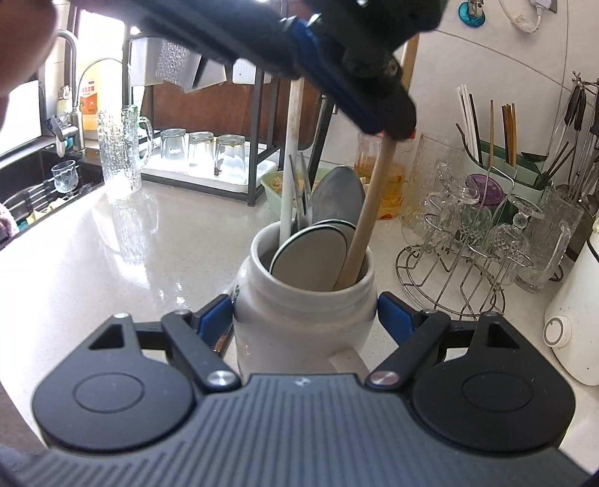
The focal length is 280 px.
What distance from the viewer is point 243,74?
355mm

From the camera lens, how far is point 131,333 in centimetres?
6.7

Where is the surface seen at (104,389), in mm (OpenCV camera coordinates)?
(-44, 36, 42)

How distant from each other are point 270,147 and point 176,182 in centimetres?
18.3

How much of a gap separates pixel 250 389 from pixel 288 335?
46mm

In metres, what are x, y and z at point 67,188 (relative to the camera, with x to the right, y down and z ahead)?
(-0.574, -0.103, 0.491)

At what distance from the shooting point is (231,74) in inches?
15.13

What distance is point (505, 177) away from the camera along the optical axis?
0.337 meters

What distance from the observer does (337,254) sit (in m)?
0.112

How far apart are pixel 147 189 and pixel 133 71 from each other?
0.232m

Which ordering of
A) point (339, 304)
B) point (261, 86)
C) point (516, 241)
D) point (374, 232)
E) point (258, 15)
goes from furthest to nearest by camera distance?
point (374, 232)
point (261, 86)
point (516, 241)
point (339, 304)
point (258, 15)

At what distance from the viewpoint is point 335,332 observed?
9.8cm

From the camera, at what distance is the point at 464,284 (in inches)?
12.74

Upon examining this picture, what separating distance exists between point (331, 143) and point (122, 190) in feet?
1.348

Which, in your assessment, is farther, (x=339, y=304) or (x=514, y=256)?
(x=514, y=256)

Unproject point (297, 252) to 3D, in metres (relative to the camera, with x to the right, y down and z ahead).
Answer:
(-0.002, 0.009, 0.108)

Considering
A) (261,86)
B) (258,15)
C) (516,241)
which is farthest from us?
(261,86)

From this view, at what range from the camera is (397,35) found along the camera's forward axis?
52 mm

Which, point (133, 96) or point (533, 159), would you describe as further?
point (133, 96)

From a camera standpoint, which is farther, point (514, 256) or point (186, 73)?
point (186, 73)

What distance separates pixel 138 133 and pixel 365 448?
0.538 m

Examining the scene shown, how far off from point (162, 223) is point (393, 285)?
0.329 metres

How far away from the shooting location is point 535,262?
272mm
